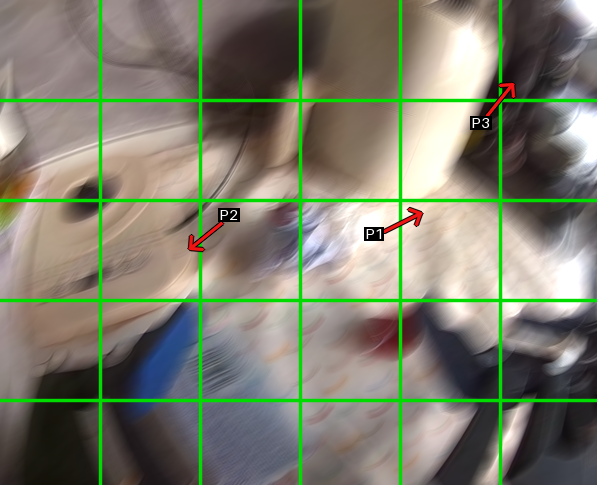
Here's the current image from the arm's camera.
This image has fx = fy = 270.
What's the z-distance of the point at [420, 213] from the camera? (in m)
0.325
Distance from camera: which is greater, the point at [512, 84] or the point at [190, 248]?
point at [512, 84]
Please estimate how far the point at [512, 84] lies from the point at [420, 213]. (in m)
0.637
